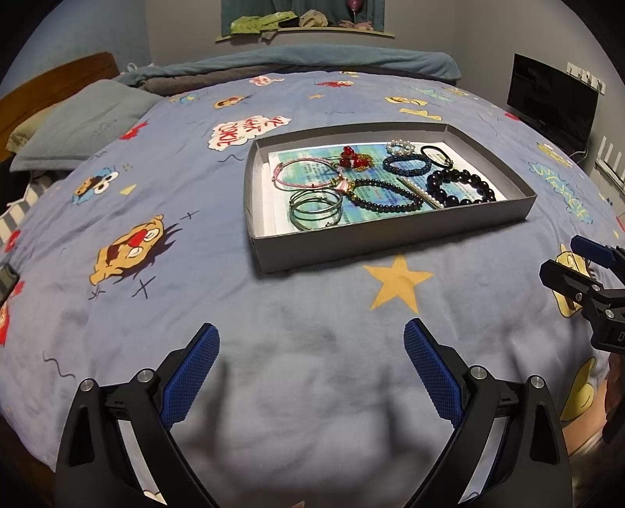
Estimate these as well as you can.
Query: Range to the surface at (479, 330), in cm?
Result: 14.6
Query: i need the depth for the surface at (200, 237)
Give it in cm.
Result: 20.1
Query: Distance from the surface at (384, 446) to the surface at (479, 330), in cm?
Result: 10.9
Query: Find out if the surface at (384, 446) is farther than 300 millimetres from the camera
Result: No.
